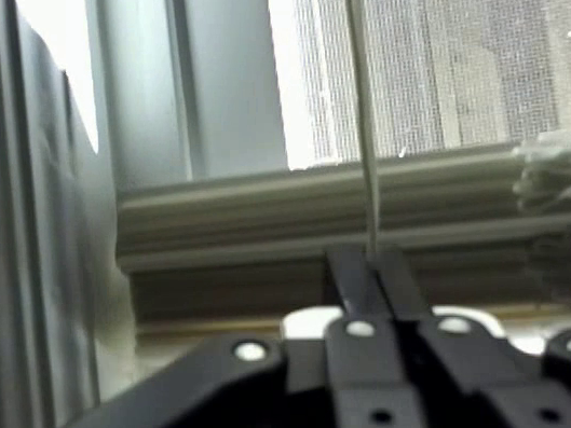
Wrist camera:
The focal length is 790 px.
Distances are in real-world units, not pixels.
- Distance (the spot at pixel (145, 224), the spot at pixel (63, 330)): 4 cm.
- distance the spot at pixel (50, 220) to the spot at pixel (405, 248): 11 cm.
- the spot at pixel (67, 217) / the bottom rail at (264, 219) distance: 6 cm.
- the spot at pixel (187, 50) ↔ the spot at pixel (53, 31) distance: 4 cm.
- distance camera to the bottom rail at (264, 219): 25 cm.
